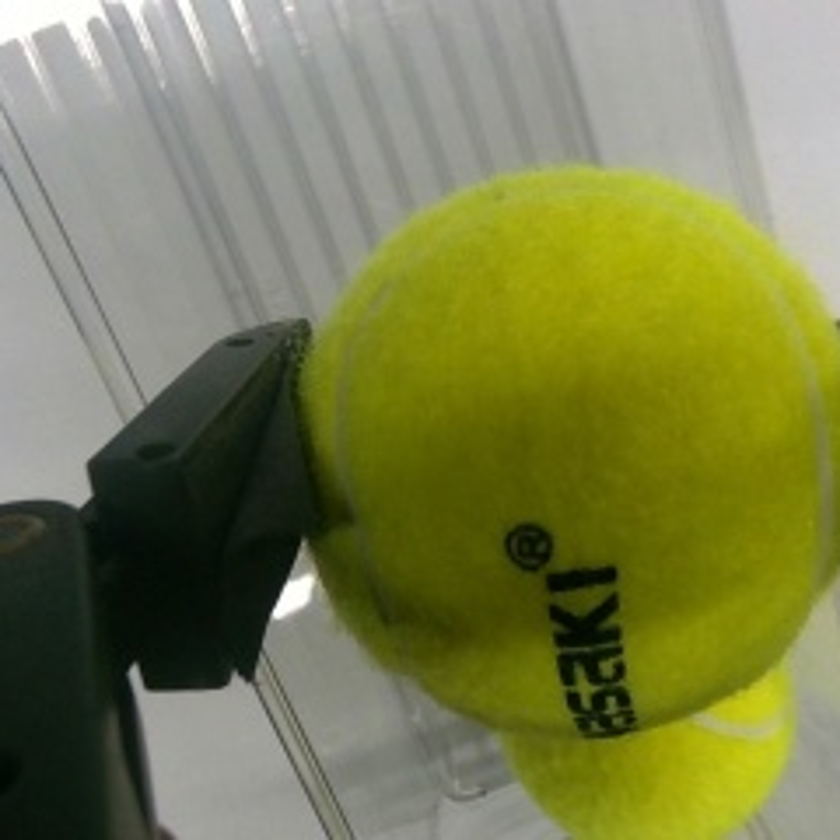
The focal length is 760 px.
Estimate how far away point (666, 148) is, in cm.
18.3
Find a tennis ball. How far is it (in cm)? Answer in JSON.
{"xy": [579, 393], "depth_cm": 7.1}
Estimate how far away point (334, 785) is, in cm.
20.6
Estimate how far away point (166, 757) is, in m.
0.196
